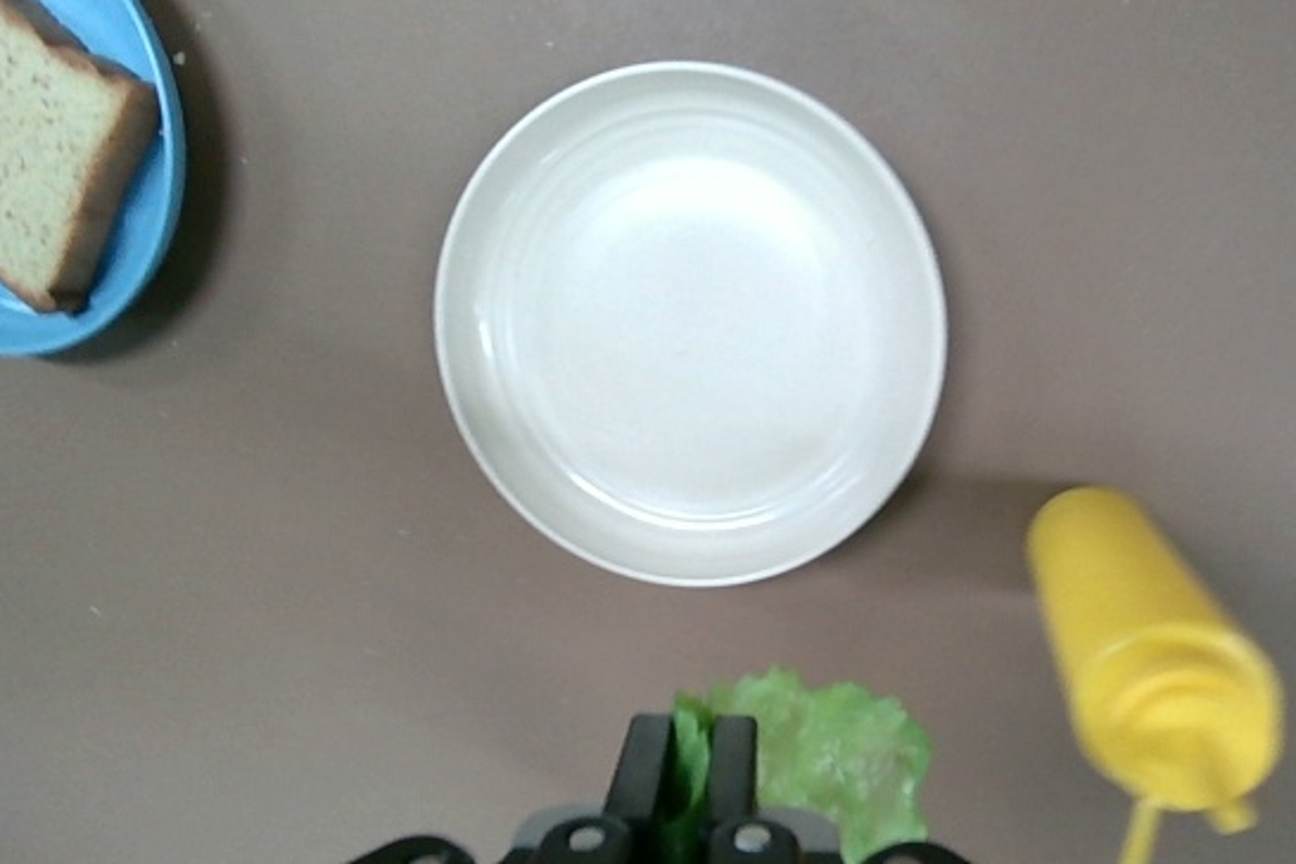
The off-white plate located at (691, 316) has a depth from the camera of 0.365 metres.
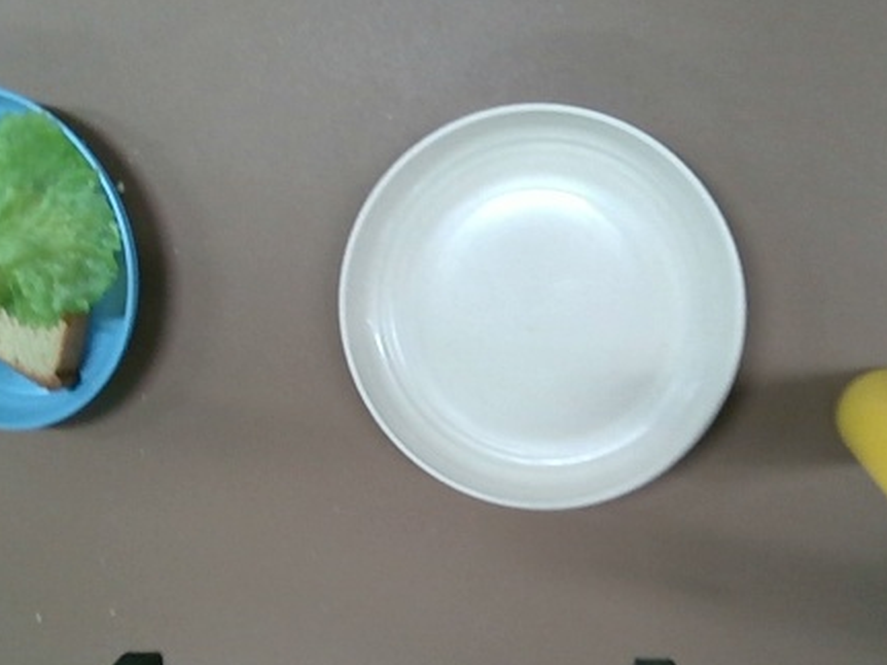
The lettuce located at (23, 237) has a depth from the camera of 0.432 metres.
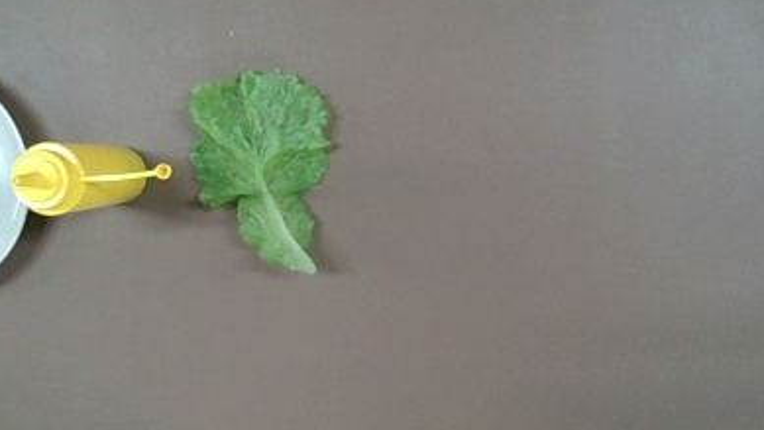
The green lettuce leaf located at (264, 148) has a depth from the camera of 0.610 metres.
